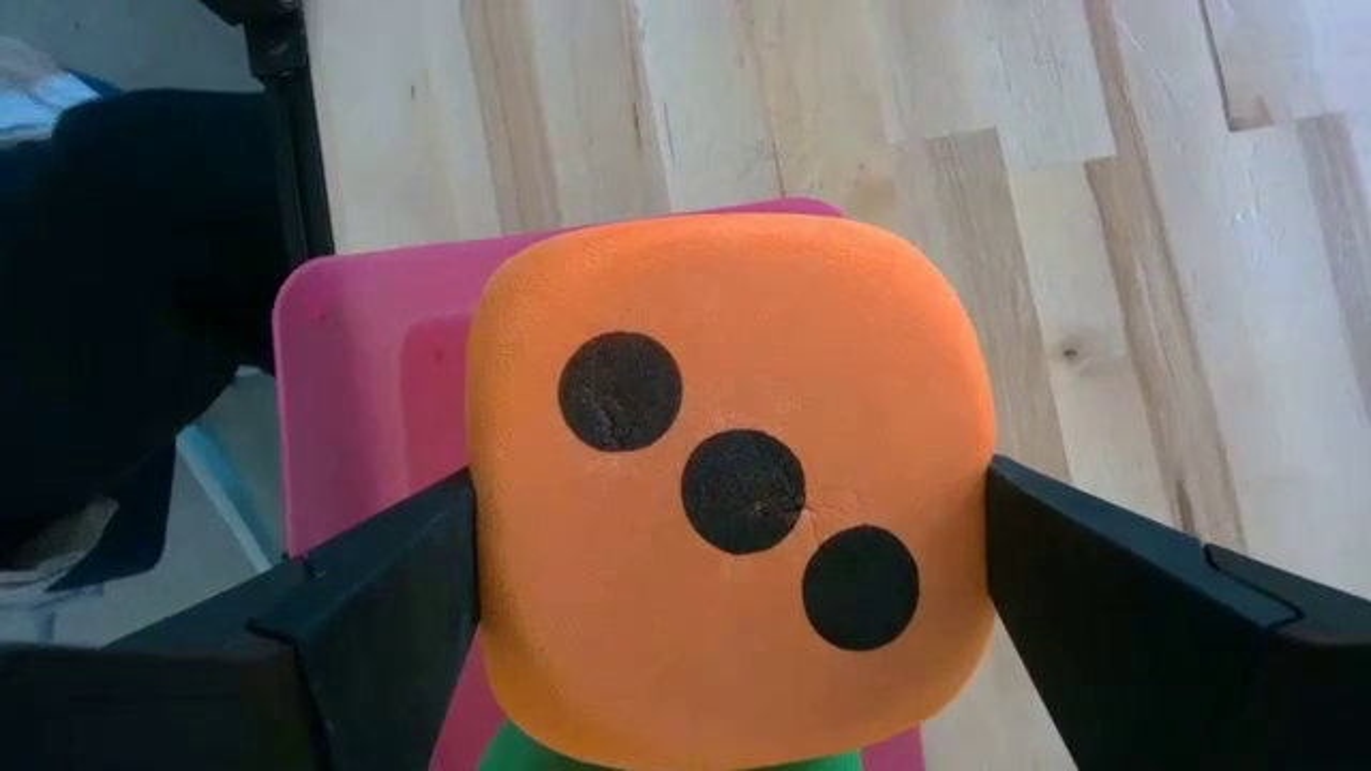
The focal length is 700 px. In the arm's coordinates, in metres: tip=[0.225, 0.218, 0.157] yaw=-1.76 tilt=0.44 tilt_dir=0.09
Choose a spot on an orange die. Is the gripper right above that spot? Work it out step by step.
Orange die: pixel (729, 536)
Where the gripper would land: (750, 498)
Gap right in the picture ~ -0.002 m
Gap up in the picture ~ -0.004 m
Picture right, in the arm's axes = (cos(yaw), sin(yaw)) = (cos(-1.76), sin(-1.76)) = (-0.188, -0.982)
Picture up, in the arm's axes = (-sin(yaw), cos(yaw)) = (0.982, -0.188)
Move = gap right * picture right + gap up * picture up = -0.002 * (-0.188, -0.982) + (-0.004) * (0.982, -0.188) = (-0.004, 0.003) m
Goal = tip + move = (0.225, 0.218) + (-0.004, 0.003) = (0.221, 0.221) m
Distance to move = sqrt((-0.004)**2 + 0.003**2) = 0.005 m
Lined up (within 0.02 m)? 0.005 < 0.02, so yes
